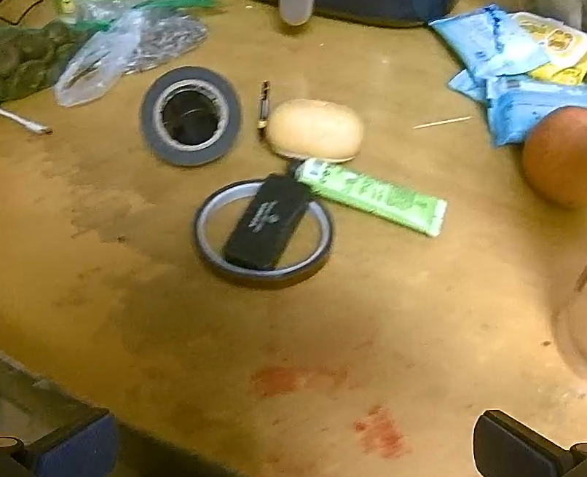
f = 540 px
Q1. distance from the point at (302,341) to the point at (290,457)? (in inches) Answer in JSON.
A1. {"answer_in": 2.8}

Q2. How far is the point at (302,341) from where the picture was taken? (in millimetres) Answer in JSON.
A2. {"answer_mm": 308}

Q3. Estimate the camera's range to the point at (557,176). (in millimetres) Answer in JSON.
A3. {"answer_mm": 366}

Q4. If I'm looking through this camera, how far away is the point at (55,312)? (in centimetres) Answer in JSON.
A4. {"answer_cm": 31.4}

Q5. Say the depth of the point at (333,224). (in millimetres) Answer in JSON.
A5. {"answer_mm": 368}

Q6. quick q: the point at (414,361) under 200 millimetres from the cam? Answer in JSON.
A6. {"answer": false}

